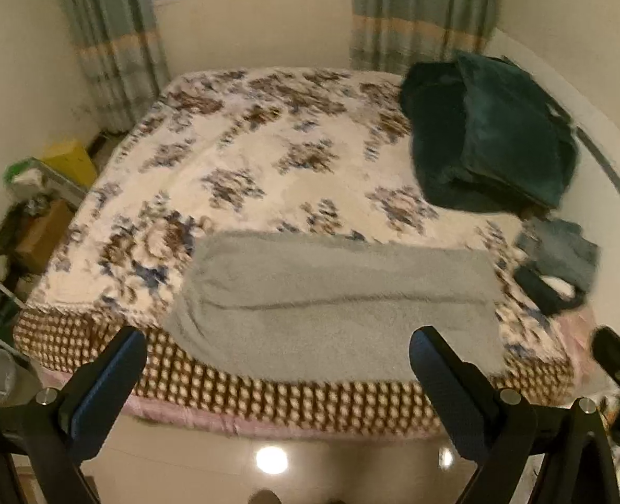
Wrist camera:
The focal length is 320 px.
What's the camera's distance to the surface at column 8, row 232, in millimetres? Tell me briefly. 1146 mm, roughly.
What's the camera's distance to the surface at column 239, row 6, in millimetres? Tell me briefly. 1581 mm, roughly.
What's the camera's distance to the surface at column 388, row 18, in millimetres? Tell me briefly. 1496 mm, roughly.
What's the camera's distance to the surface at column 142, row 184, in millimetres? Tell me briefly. 1089 mm, roughly.
